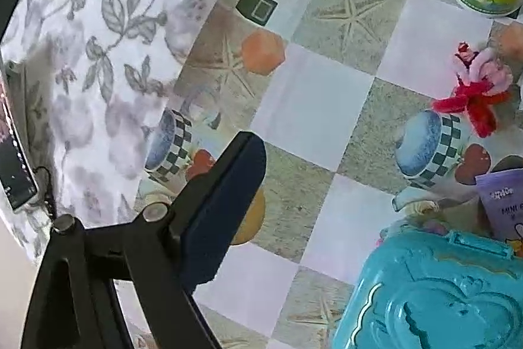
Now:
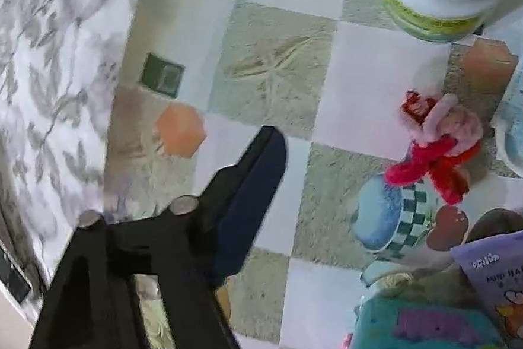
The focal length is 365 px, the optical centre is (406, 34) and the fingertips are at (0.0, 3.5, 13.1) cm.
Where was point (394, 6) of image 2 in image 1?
out of view
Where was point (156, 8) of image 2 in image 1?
out of view
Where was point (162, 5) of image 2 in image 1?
out of view
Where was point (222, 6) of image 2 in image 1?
out of view
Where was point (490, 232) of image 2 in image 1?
[508, 167]
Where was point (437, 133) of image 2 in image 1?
[479, 74]
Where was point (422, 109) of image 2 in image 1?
[469, 57]
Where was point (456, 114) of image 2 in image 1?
[495, 63]
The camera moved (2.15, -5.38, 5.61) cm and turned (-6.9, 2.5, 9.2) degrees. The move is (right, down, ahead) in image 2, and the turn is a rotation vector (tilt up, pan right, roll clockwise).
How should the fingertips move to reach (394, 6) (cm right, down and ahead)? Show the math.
In image 1: out of view, so can't triangulate
Estimated depth ≈ 15.9 cm
Right of the camera = (x - centre x) * depth / focal length = (394 - 406) * 15.9 / 365 = -0.5 cm
Down from the camera = (y - centre y) * depth / focal length = (6 - 34) * 15.9 / 365 = -1.2 cm
From the fingertips = (right, down, depth) - fingertips = (-0.5, -1.2, 15.9) - (0.0, 3.5, 13.1) = (-0.5, -4.7, 2.8) cm
Is that point where the fingertips would close? no
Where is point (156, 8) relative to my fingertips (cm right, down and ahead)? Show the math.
In image 1: out of view, so can't triangulate
Estimated depth ≈ 17.5 cm
Right of the camera ≈ -14.5 cm
Down from the camera ≈ -1.5 cm
From the fingertips = (right, down, depth) - fingertips = (-14.5, -1.5, 17.5) - (0.0, 3.5, 13.1) = (-14.5, -5.0, 4.4) cm
Is that point where the fingertips would close? no
